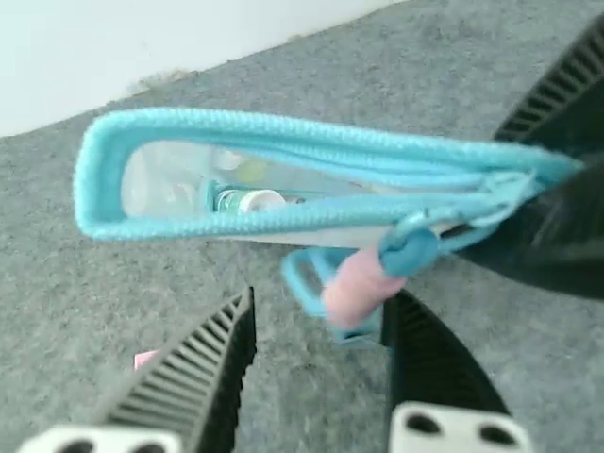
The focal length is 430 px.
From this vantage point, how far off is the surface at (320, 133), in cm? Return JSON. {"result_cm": 9.5}
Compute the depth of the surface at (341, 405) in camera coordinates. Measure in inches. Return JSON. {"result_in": 8.0}
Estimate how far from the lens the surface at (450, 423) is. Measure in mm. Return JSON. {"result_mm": 72}
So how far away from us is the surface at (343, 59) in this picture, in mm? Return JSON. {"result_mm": 340}
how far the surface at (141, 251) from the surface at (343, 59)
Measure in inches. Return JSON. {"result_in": 8.4}
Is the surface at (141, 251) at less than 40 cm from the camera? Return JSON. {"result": true}
